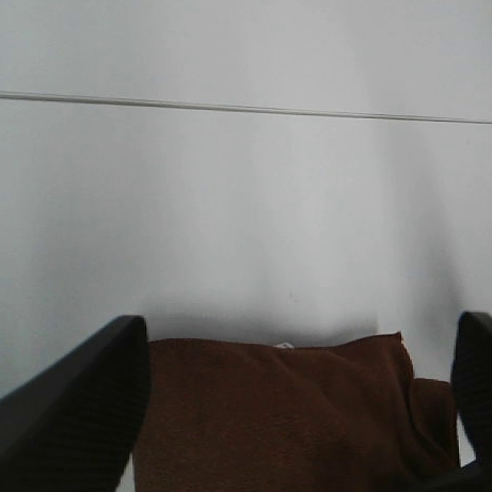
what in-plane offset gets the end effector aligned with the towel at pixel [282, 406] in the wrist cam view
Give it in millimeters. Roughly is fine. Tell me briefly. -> 8 mm left and 114 mm down, then it's aligned.
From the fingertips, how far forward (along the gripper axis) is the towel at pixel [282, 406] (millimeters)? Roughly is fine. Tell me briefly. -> Roughly 114 mm.
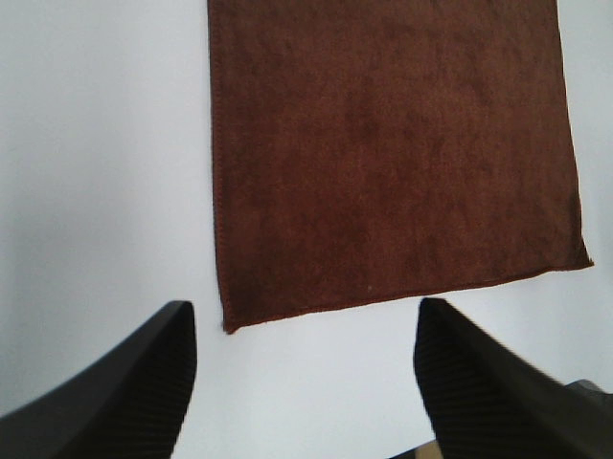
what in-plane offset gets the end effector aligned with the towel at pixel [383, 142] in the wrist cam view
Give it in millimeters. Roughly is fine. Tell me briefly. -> 53 mm right and 5 mm up, then it's aligned.
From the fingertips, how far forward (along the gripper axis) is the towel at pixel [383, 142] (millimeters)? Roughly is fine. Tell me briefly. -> Roughly 194 mm.
